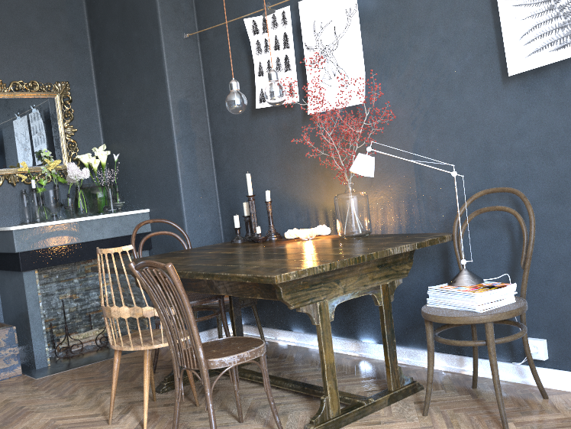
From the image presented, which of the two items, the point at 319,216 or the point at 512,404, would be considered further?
the point at 319,216

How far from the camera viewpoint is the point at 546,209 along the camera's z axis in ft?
9.66

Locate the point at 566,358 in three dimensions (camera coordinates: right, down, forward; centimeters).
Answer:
(125, 64, 296)

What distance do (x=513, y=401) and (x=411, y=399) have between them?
45cm

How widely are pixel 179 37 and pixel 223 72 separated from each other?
0.41 m

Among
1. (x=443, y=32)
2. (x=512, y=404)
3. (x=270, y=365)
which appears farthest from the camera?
(x=270, y=365)

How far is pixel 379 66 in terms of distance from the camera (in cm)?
359

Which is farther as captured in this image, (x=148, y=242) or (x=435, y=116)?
(x=148, y=242)

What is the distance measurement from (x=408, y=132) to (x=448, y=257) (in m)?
0.67

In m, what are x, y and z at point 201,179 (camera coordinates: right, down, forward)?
(-0.60, -0.25, 4.83)

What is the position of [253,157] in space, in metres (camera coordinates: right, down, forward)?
(-0.22, -0.38, 4.54)

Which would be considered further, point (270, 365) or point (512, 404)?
point (270, 365)

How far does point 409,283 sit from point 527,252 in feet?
2.90

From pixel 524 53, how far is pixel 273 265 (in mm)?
1391

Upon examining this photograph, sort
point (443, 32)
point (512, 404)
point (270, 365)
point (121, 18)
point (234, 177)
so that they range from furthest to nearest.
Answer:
point (121, 18), point (234, 177), point (270, 365), point (443, 32), point (512, 404)

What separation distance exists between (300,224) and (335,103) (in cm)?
88

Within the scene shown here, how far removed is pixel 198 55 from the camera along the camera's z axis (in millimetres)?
4854

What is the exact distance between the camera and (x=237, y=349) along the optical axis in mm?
2800

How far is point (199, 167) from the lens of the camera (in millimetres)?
4826

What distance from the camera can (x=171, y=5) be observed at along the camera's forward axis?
4729 mm

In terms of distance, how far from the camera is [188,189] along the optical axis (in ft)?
15.6

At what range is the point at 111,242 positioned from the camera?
4942 millimetres

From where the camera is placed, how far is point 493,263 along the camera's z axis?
319cm
